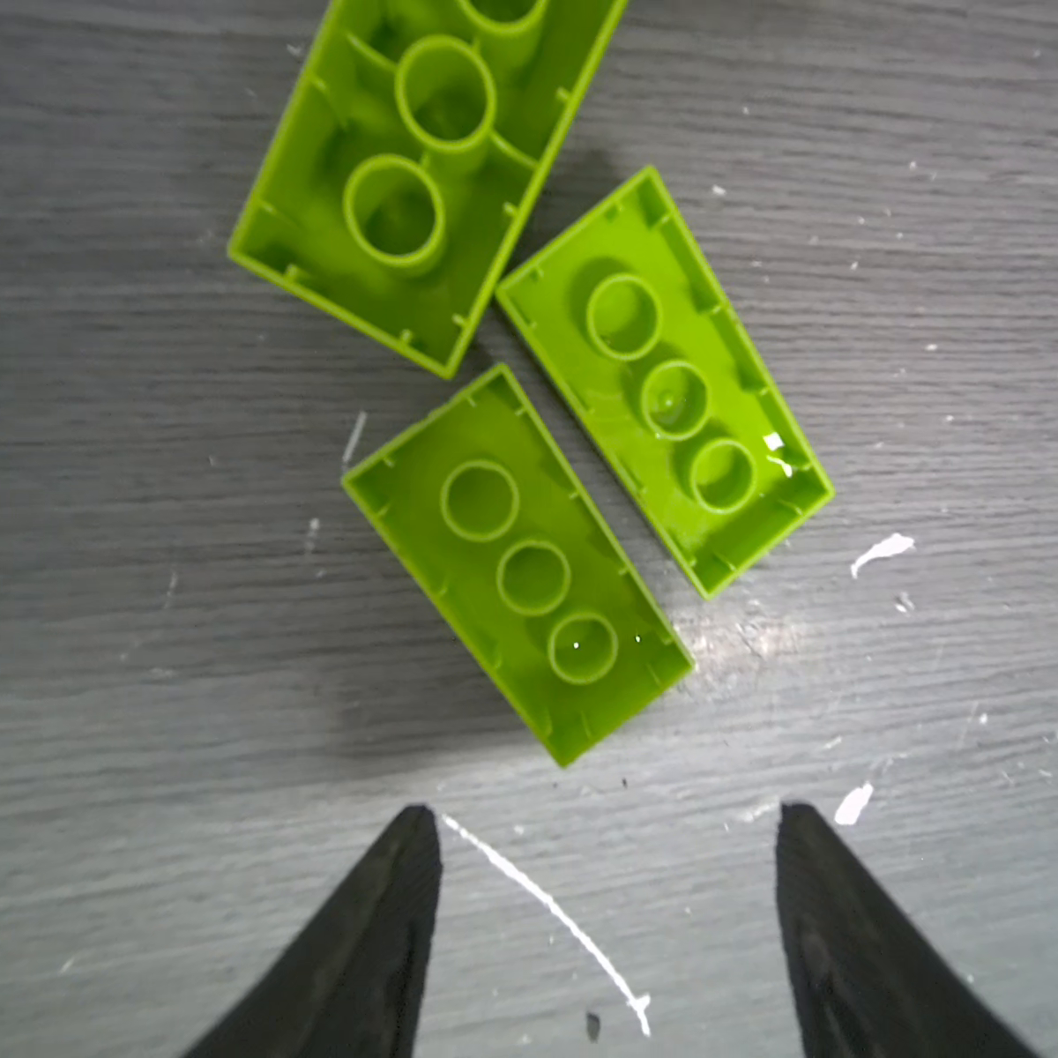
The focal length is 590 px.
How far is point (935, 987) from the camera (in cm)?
6.0
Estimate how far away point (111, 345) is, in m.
0.10
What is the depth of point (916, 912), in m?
0.16
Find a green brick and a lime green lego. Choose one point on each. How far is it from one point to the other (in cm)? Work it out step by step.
Green brick: pixel (470, 494), depth ≈ 10.2 cm
Lime green lego: pixel (617, 306), depth ≈ 10.1 cm
Difference across the image ≈ 3.9 cm
Depth difference = 10.2 - 10.1 = 0.1 cm
Straight-line distance = √(difference across the image² + depth difference²) = √(3.9² + 0.1²) = 3.9 cm
